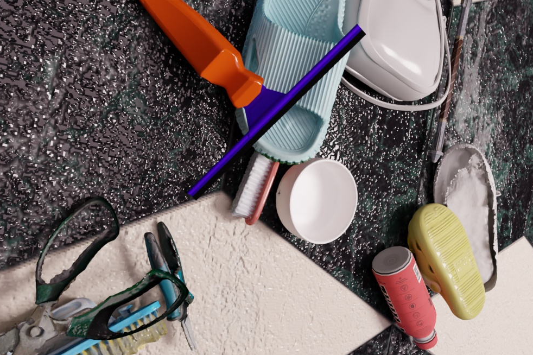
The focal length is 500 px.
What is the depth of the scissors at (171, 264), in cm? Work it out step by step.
Opposite edges: (157, 227), (195, 349)
True span across the line of sight ~ 13.8 cm
Apparent span = sqrt((195 - 157)**2 + (349 - 227)**2) = 128 px
Distance from the camera = focal length * true span / apparent span = 500 * 13.8 / 128 = 53.9 cm
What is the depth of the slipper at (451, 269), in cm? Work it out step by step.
Opposite edges: (421, 206), (473, 317)
True span across the line of sight ~ 18.9 cm
Apparent span = sqrt((473 - 421)**2 + (317 - 206)**2) = 123 px
Distance from the camera = focal length * true span / apparent span = 500 * 18.9 / 123 = 76.8 cm
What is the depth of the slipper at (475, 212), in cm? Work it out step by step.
Opposite edges: (439, 161), (497, 277)
True span across the line of sight ~ 20.9 cm
Apparent span = sqrt((497 - 439)**2 + (277 - 161)**2) = 130 px
Distance from the camera = focal length * true span / apparent span = 500 * 20.9 / 130 = 80.4 cm
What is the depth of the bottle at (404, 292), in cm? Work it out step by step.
Opposite edges: (386, 248), (429, 348)
True span across the line of sight ~ 16.4 cm
Apparent span = sqrt((429 - 386)**2 + (348 - 248)**2) = 109 px
Distance from the camera = focal length * true span / apparent span = 500 * 16.4 / 109 = 75.2 cm
